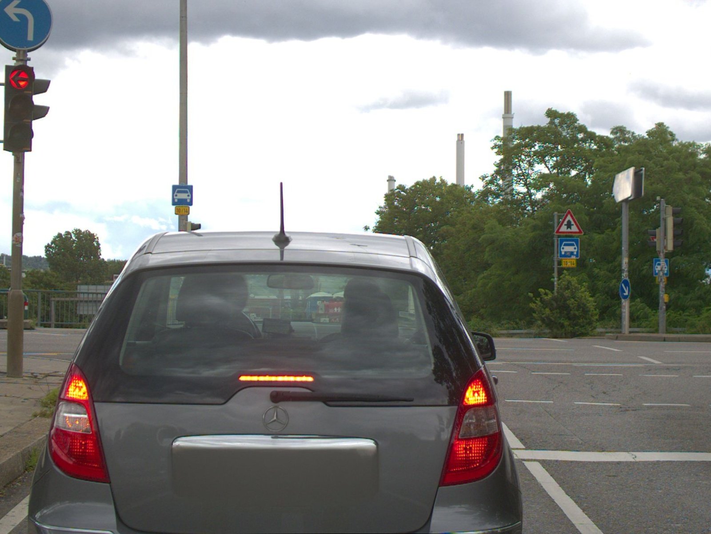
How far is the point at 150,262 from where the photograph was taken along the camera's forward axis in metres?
5.38

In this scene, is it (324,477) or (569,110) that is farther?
(569,110)

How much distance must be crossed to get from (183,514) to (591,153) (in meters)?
68.4

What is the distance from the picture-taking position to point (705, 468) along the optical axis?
11.0 metres

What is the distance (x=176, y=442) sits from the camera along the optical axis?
16.7ft

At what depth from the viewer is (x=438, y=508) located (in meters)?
5.13

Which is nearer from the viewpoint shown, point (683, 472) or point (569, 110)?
point (683, 472)

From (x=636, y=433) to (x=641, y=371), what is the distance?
24.8ft

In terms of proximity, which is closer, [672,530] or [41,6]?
[672,530]

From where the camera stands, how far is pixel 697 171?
187 ft

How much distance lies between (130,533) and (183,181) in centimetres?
3863

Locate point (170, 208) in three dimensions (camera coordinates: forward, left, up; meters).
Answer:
(43.50, 5.28, 1.65)

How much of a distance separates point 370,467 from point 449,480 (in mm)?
271

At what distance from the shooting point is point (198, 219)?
151ft

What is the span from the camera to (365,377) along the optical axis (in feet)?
17.4

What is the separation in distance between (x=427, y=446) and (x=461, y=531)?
1.03 ft

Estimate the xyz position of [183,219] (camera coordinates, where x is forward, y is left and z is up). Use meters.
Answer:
(43.47, 4.91, 1.34)

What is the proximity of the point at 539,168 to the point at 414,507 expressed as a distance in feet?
229

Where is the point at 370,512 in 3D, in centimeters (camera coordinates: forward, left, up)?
(510, -5, -82)

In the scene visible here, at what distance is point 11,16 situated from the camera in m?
15.3

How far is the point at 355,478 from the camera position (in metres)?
5.02

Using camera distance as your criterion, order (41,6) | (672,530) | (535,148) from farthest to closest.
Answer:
(535,148) → (41,6) → (672,530)

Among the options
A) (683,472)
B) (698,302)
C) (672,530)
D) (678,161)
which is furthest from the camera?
(678,161)
